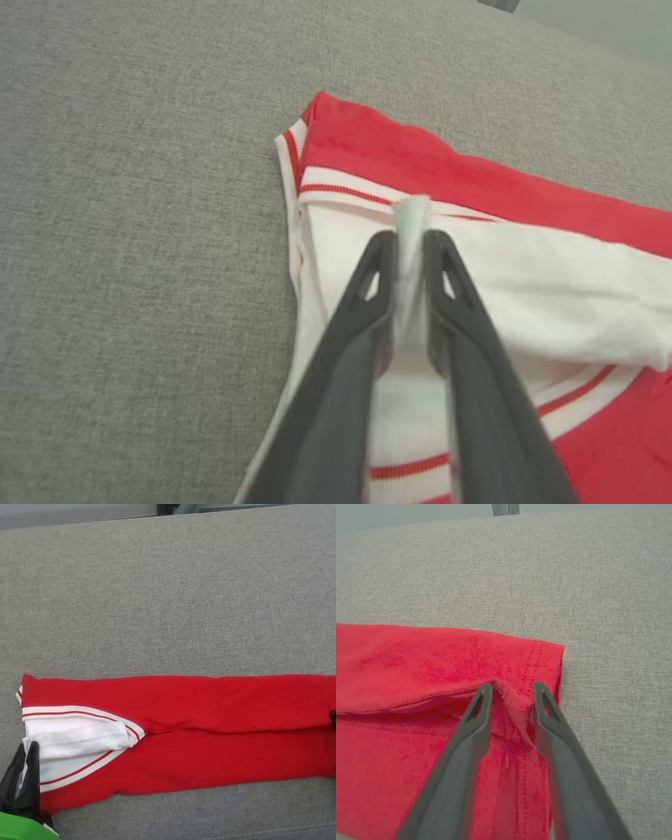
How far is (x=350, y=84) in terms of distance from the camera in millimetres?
224

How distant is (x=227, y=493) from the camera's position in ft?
0.425

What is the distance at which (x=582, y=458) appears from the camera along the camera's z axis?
146mm

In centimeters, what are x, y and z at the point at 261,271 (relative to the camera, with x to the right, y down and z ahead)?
(-2.5, 0.6, 16.0)

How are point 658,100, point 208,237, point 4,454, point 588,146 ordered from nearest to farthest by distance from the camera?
point 4,454
point 208,237
point 588,146
point 658,100

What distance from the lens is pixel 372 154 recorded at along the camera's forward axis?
18.6 cm

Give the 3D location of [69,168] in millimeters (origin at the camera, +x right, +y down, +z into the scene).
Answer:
(-93, -30, 165)

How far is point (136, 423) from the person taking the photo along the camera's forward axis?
0.132 m

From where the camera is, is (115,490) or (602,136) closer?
(115,490)

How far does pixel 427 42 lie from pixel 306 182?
16.2 cm

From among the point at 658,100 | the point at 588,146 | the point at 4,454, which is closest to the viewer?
the point at 4,454

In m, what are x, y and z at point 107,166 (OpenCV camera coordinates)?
(-0.082, -0.031, 0.169)

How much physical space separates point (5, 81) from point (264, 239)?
121 millimetres

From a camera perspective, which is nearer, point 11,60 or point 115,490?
point 115,490

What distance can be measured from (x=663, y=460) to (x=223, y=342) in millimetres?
163

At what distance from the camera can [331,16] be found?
0.260 m

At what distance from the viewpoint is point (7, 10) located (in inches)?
7.99

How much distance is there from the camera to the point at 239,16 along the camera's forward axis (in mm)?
236

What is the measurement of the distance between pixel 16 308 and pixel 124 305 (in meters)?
0.029

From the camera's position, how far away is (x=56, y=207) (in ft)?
0.516

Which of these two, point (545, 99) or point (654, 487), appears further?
point (545, 99)

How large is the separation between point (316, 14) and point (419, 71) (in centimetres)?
7.1
